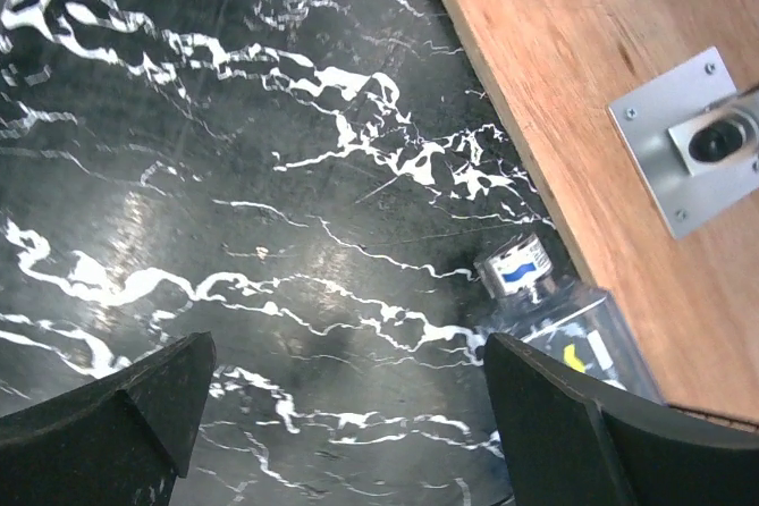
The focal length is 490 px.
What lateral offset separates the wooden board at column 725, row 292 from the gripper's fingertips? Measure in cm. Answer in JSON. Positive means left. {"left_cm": -25.4}
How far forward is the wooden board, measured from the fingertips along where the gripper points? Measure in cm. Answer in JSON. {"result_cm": 11.9}
